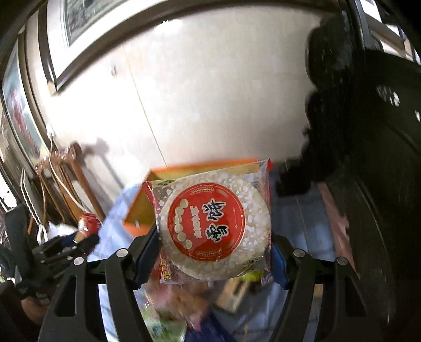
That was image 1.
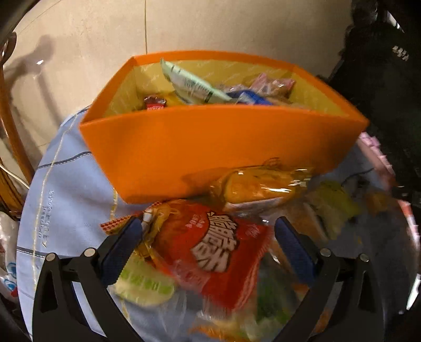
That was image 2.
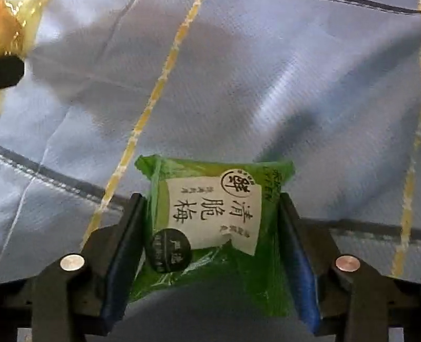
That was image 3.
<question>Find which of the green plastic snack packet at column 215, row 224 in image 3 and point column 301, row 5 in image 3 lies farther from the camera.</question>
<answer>point column 301, row 5 in image 3</answer>
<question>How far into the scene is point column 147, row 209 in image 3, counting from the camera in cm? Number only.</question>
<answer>10.5</answer>
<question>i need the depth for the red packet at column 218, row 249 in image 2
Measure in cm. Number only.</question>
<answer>9.7</answer>
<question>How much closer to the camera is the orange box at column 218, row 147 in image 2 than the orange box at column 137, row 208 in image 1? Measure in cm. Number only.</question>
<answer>28.3</answer>
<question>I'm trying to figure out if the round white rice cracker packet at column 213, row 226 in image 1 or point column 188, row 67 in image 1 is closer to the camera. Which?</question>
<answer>round white rice cracker packet at column 213, row 226 in image 1</answer>
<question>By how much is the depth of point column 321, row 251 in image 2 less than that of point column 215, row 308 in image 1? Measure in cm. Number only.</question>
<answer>19.2</answer>
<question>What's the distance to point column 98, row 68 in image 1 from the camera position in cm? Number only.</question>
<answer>33.7</answer>
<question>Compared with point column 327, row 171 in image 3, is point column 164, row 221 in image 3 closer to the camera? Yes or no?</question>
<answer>Yes.</answer>
